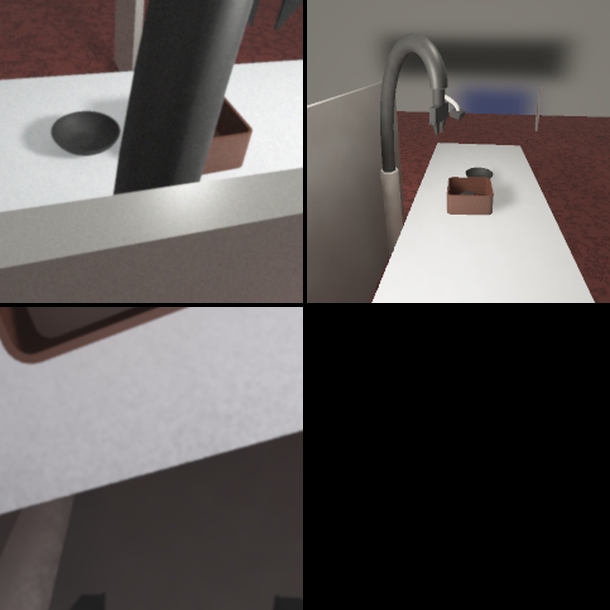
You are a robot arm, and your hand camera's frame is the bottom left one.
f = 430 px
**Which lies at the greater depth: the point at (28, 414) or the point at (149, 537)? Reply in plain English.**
Checking the point at (28, 414) against the point at (149, 537), the farther from the camera turns out to be the point at (149, 537).

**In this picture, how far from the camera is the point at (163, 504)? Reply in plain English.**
The point at (163, 504) appears at a camera distance of 35.7 inches.

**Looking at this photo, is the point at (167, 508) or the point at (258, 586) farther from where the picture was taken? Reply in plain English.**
Between the point at (167, 508) and the point at (258, 586), the greater distance from the camera belongs to the point at (167, 508).

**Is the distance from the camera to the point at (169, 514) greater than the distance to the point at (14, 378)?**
yep

